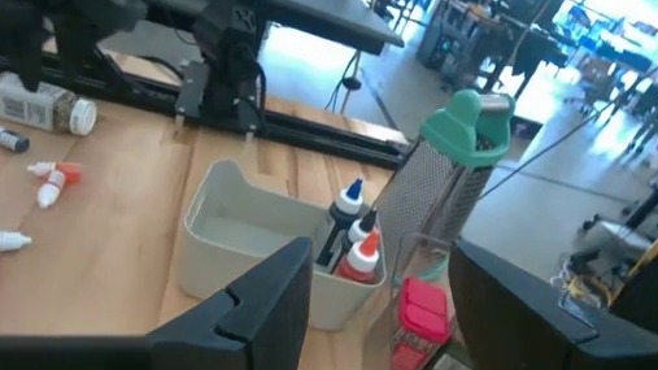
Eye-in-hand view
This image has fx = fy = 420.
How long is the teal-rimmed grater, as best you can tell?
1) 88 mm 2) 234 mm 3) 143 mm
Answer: 2
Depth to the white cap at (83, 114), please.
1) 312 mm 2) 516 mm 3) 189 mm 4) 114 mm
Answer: 2
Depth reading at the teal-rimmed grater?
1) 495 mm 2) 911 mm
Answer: 1
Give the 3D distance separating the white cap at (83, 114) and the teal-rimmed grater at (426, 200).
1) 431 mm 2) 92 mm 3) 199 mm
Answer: 1
